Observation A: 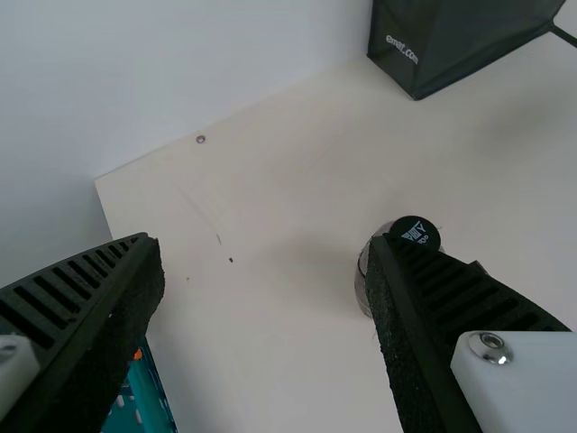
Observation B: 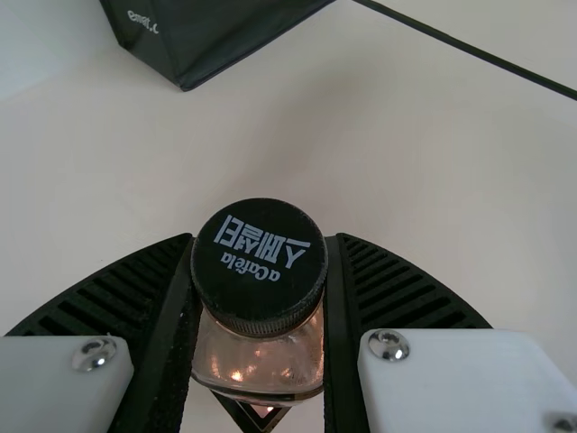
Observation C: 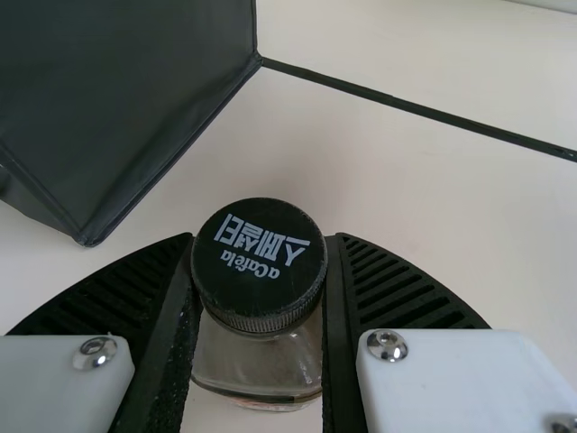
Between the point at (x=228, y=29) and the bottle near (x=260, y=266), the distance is 32.2 cm.
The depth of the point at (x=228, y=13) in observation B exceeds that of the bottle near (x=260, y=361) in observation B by 26.5 cm.
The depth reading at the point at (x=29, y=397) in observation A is 6.1 cm.
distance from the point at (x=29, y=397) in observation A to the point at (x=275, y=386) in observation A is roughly 35.3 cm
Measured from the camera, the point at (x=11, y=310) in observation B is 26.5 cm away.
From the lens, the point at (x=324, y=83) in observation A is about 57.7 cm away.
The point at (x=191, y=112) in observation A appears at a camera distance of 52.1 cm.
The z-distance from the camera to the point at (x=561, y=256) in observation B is 28.5 cm.
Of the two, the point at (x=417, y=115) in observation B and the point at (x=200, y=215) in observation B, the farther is the point at (x=417, y=115) in observation B.
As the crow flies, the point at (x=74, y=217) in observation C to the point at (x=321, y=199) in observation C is 20.2 cm.
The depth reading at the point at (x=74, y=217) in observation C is 27.1 cm.
